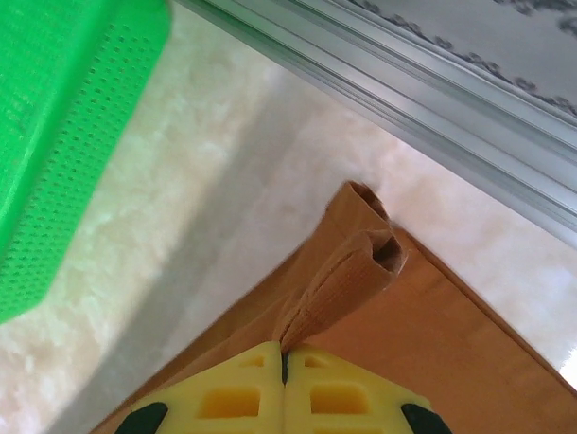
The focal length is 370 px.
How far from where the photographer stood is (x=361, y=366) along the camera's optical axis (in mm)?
241

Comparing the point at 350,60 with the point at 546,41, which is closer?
the point at 546,41

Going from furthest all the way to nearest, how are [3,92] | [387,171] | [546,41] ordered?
[3,92]
[387,171]
[546,41]

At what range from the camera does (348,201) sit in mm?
239

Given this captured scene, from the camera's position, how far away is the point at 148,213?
11.93 inches

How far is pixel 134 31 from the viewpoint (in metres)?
0.24

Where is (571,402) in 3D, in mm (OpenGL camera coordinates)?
(159, -104, -208)

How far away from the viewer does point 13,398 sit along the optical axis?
366 millimetres

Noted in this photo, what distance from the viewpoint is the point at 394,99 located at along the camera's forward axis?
0.805 ft

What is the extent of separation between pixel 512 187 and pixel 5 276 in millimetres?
352

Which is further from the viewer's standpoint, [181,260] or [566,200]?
[181,260]

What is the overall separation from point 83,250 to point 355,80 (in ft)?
0.89

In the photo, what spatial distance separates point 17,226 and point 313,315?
0.24m

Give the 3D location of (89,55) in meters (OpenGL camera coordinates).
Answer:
(-0.114, 0.092, -0.211)

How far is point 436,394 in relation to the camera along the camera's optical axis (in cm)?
22.8

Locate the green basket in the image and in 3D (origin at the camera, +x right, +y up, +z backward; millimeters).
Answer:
(58, 133), at (-142, 52, -227)

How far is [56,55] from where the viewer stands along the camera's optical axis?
1.065 feet

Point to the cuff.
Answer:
(359,257)

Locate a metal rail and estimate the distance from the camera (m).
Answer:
(407, 85), 0.255 m
